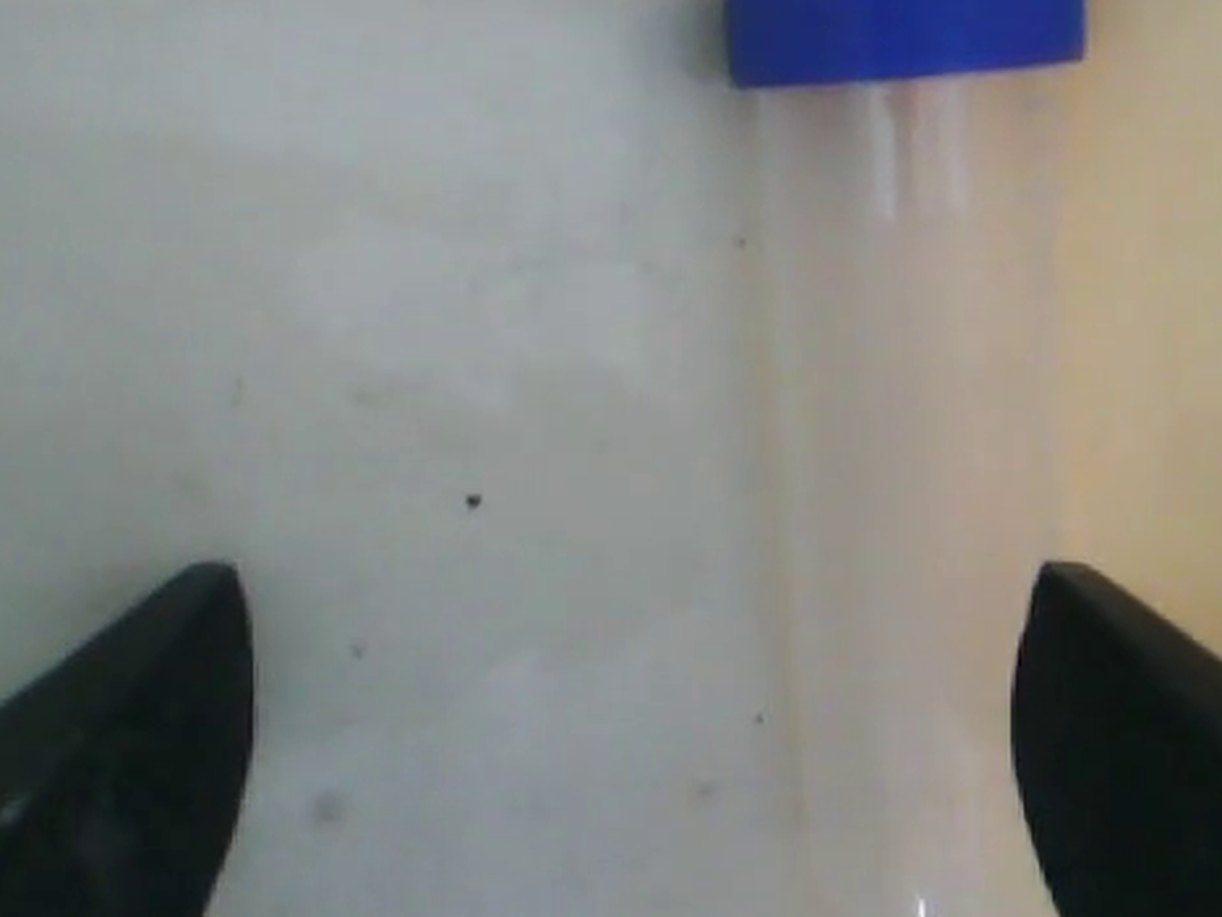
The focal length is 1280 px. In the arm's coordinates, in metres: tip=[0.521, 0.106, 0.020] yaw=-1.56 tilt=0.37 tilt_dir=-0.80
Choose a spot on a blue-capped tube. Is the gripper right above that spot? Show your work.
Blue-capped tube: at (904, 502)
Where the gripper would land: (585, 585)
Gap right in the image ≈ 0.036 m
Gap up in the image ≈ 0.009 m
Image right, in the arm's axes = (cos(yaw), sin(yaw)) = (cos(-1.56), sin(-1.56)) = (0.011, -1.000)
Image up, in the arm's axes = (-sin(yaw), cos(yaw)) = (1.000, 0.011)
Move = gap right × image right + gap up × image up = 0.036 × (0.011, -1.000) + 0.009 × (1.000, 0.011) = (0.009, -0.036) m
Goal = tip + move = (0.521, 0.106) + (0.009, -0.036) = (0.530, 0.070) m
Distance to move = √(0.009² + (-0.036)²) = 0.037 m
Lined up (within 0.02 m)? 0.037 ≥ 0.02, so no
